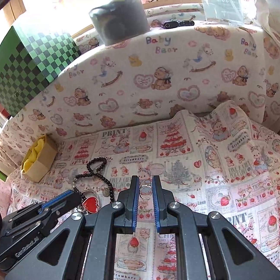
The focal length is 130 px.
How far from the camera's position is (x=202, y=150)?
15.3cm

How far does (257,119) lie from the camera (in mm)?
170

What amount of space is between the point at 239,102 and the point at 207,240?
8.92 inches

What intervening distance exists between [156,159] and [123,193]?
9.7cm

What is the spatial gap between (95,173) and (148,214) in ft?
0.34

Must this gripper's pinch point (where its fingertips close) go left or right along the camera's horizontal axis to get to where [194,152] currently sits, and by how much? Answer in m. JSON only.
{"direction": "right", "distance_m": 0.064}

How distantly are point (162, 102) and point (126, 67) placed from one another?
8.2cm

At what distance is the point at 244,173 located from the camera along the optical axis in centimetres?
12.6

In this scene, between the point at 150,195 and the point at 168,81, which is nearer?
the point at 150,195

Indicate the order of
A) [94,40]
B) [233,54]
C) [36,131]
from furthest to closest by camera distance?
[36,131], [94,40], [233,54]

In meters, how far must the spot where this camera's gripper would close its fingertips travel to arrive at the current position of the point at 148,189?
0.04

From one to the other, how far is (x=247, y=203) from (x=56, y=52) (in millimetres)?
357

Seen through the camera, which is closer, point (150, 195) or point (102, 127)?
point (150, 195)

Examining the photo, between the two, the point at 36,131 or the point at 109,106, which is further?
the point at 36,131

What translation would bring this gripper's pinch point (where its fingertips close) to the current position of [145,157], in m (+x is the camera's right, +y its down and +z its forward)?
(0.002, -0.016, 0.062)

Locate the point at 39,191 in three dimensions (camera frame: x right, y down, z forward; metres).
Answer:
(-0.223, 0.110, 0.213)

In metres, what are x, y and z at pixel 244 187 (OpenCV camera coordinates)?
(0.127, 0.058, 0.117)

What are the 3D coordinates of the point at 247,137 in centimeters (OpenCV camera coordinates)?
(14.0, -0.5, 13.1)

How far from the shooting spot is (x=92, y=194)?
17.8 centimetres

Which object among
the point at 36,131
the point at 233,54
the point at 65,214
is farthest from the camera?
the point at 36,131

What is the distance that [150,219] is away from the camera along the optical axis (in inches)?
5.25

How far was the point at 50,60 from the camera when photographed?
145mm

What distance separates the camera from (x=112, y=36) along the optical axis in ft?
0.47

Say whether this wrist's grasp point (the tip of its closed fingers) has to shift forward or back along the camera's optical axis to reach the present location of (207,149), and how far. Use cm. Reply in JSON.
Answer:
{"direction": "forward", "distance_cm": 2.1}

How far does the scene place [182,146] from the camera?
180mm

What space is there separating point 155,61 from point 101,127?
6.52 inches

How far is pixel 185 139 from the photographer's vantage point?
179 millimetres
